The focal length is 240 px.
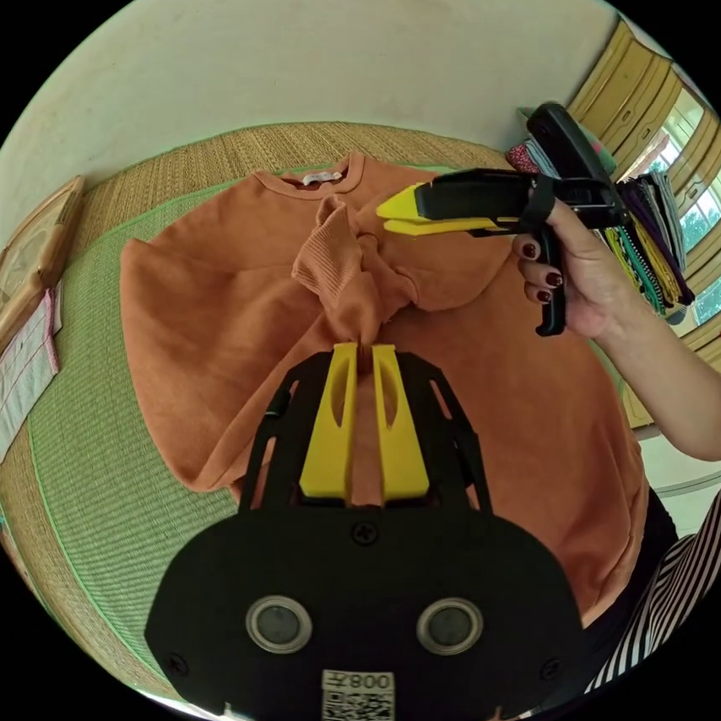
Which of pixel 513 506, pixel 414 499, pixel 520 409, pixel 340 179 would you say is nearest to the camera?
pixel 414 499

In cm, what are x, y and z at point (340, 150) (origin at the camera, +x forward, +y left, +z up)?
(42.4, 5.0, 49.0)

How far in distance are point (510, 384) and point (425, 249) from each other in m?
0.242

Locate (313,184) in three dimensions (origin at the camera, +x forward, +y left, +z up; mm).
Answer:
(349, 86, 312)

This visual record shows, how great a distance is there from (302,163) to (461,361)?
49.0cm

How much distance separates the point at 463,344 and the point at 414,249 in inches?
6.41

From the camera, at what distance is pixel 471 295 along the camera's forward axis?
336 mm

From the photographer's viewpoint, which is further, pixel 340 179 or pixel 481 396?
pixel 340 179

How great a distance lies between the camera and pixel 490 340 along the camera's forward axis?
1.030 ft

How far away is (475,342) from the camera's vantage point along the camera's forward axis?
0.307m

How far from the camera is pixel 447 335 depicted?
30.1 cm

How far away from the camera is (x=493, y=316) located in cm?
33.4

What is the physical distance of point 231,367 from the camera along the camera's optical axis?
22.0 centimetres

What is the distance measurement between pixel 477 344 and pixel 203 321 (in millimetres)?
351

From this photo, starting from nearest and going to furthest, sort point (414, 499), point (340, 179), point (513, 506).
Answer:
1. point (414, 499)
2. point (513, 506)
3. point (340, 179)

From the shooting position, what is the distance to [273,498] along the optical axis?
59 mm

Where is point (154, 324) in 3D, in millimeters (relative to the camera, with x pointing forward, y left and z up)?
(209, 237, 39)

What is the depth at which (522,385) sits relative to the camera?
0.968 feet

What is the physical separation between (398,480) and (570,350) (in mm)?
493

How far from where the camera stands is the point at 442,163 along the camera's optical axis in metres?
0.529

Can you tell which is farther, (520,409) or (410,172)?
(410,172)

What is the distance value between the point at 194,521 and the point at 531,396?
1.467 feet

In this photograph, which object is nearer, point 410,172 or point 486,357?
point 486,357
